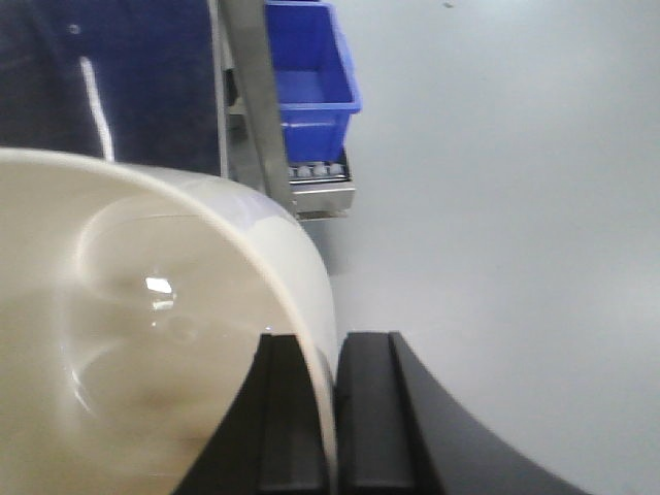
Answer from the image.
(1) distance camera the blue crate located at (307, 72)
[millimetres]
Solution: 1397 millimetres
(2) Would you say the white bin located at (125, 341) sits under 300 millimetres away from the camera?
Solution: yes
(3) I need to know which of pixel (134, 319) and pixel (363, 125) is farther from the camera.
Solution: pixel (363, 125)
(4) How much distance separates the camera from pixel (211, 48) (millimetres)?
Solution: 472 millimetres
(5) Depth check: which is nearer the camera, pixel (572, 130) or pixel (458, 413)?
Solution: pixel (458, 413)
